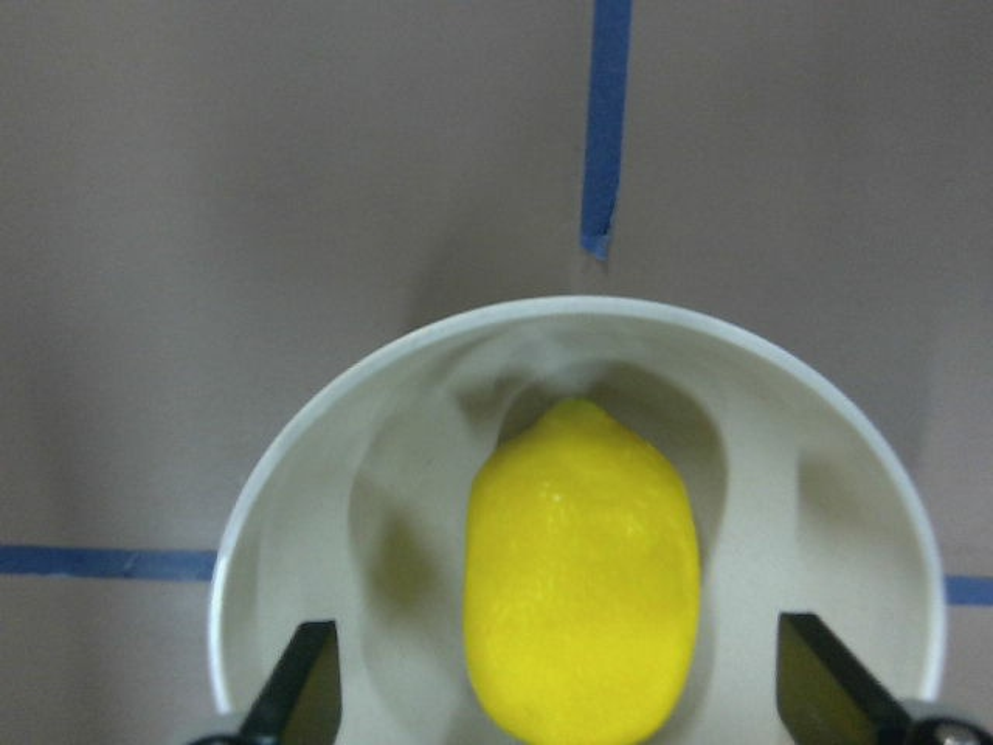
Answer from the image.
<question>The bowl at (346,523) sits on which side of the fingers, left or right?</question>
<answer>I'd say left.</answer>
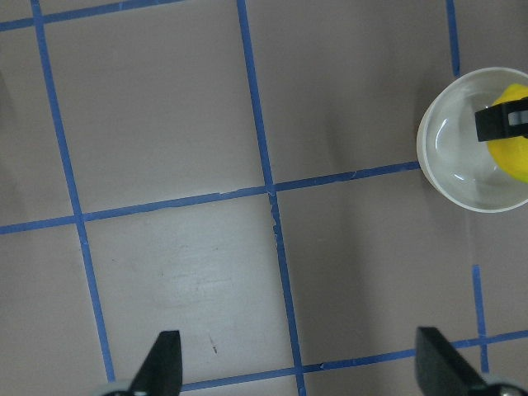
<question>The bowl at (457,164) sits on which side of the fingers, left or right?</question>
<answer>I'd say right.</answer>
